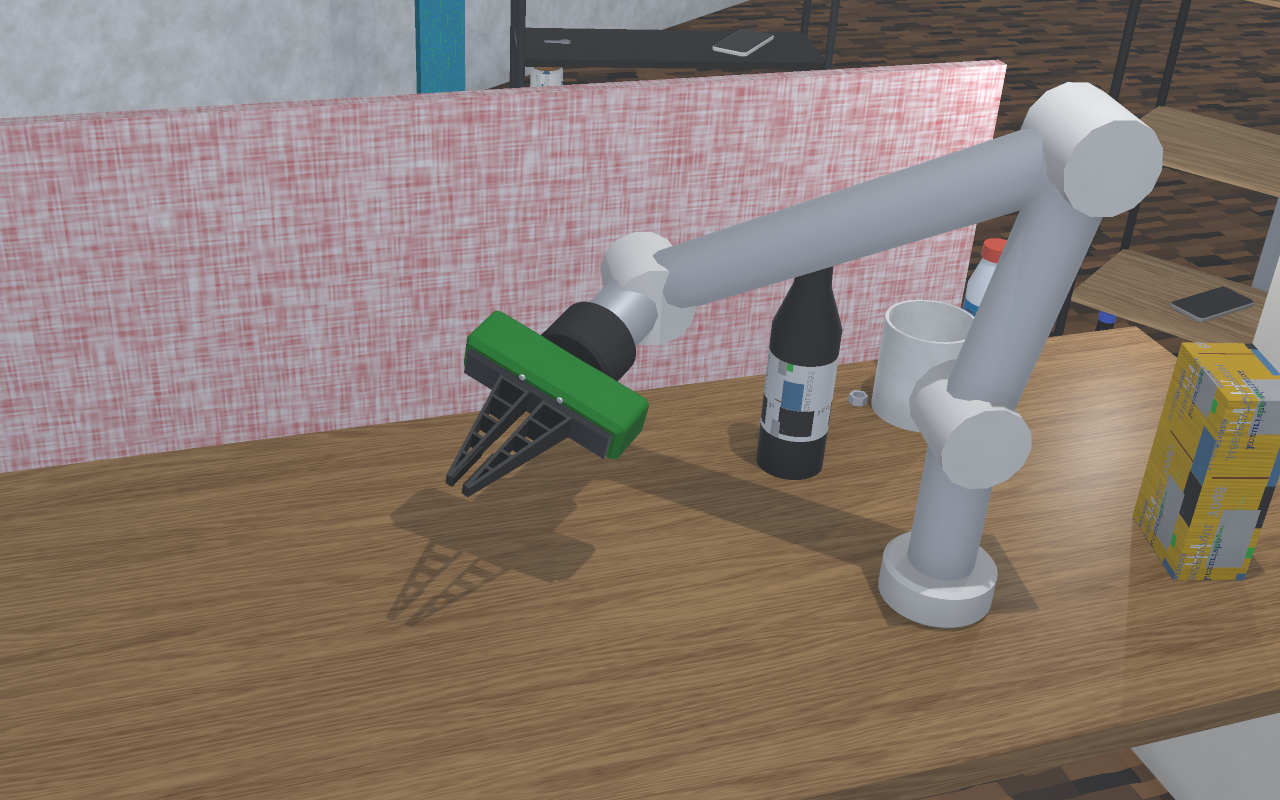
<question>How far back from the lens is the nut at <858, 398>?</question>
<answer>The depth is 1.391 metres.</answer>
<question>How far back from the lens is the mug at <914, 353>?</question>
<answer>The depth is 1.323 metres.</answer>
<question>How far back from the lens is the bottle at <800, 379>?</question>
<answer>The depth is 1.227 metres.</answer>
